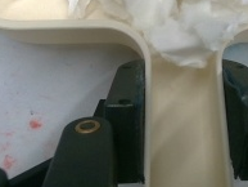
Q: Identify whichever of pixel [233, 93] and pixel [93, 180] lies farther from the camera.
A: Pixel [233, 93]
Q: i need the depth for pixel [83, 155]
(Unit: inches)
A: Roughly 2.5 in
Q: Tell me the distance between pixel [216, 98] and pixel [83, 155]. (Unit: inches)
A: Roughly 2.0 in
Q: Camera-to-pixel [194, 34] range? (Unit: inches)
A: Roughly 3.3 in
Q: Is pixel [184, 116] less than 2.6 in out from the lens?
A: Nope
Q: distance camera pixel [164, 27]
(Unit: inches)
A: Roughly 3.4 in
